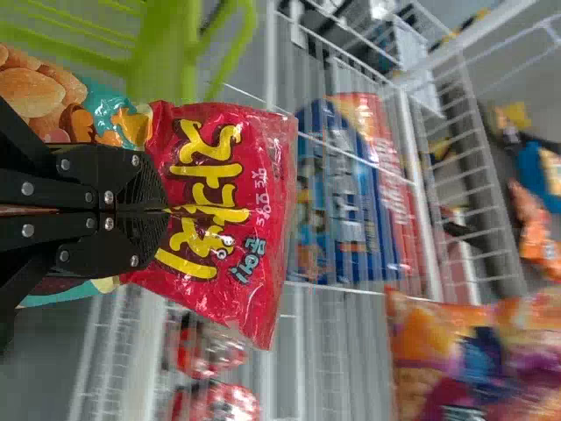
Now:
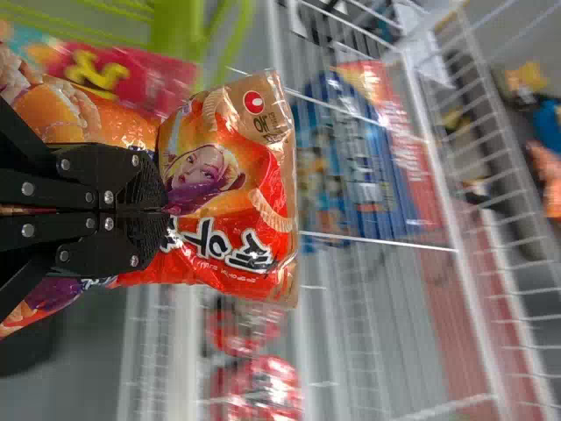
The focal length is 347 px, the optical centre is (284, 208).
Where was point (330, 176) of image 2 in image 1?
[313, 210]
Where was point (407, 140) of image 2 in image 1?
[395, 181]
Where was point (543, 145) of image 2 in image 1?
[524, 185]
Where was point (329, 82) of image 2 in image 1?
[322, 111]
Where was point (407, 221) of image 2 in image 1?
[388, 265]
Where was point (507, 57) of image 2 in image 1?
[497, 94]
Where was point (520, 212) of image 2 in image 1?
[496, 249]
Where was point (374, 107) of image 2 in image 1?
[366, 143]
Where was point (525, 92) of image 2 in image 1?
[511, 131]
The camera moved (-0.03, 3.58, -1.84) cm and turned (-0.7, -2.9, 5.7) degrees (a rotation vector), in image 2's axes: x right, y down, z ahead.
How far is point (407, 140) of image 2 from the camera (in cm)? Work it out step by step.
Same point in image 1: (395, 181)
Lens distortion: small
Corrected for the turn = (395, 181) rotated by (0.7, 2.9, -5.7) degrees = (411, 164)
Shift in y = 164 - 140 = 24 px
Pixels from centre = 164 - 208 = -44 px
Depth = (focal length × move down - pixels from centre × move ahead) / shift = (347 × 3.58 - (-44) × (-1.84)) / 24 = (1242.26 - 80.96) / 24 = 1161.3 / 24 = 48.4 cm
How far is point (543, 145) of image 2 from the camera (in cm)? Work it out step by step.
Same point in image 1: (524, 185)
Lens distortion: small
Corrected for the turn = (524, 185) rotated by (0.7, 2.9, -5.7) degrees = (547, 154)
Shift in y = 154 - 145 = 9 px, too small to triangulate
Estimated depth ≈ 130.5 cm
